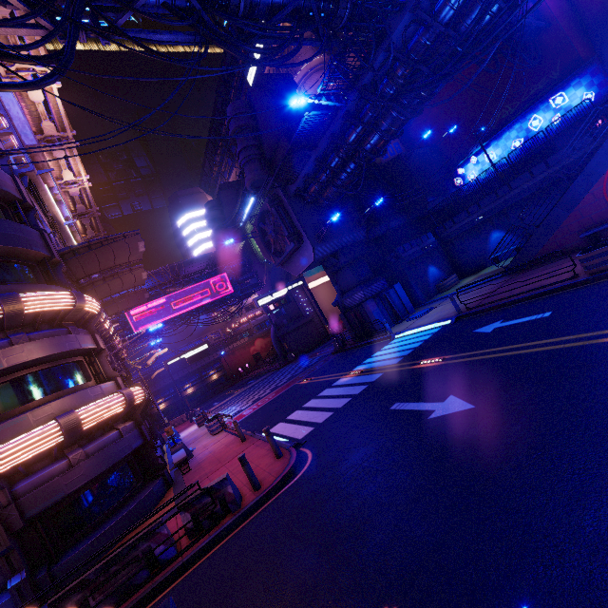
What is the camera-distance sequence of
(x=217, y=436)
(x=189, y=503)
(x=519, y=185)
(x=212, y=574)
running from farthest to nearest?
(x=519, y=185) > (x=217, y=436) > (x=189, y=503) > (x=212, y=574)

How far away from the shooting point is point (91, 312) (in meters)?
14.1

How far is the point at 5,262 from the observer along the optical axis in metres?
12.2

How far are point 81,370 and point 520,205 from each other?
1148 inches

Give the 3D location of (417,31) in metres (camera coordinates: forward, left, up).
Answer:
(12.77, -4.77, 11.44)

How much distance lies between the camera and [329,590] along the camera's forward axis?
4613 mm

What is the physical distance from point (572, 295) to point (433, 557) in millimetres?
10762

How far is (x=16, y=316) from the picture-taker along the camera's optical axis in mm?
10727

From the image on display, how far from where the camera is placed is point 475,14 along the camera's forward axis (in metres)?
11.9

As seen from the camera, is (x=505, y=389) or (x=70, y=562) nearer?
(x=505, y=389)

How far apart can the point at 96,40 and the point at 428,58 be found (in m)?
107

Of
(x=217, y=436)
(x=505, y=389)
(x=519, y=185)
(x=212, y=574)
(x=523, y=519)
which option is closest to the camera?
(x=523, y=519)

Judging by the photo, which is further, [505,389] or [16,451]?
[16,451]

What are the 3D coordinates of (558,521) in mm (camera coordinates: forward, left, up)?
(3844, -3213, -2745)

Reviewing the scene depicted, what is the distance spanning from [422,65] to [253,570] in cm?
1766

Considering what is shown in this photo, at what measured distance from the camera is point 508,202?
906 inches

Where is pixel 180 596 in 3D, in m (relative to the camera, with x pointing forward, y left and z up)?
(6.33, 2.58, -6.08)

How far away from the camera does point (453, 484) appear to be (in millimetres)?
5332

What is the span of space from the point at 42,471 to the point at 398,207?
1126 inches

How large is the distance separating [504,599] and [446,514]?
1.46 meters

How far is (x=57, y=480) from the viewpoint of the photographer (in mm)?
9969

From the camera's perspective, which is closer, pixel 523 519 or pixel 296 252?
pixel 523 519

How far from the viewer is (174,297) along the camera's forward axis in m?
36.0
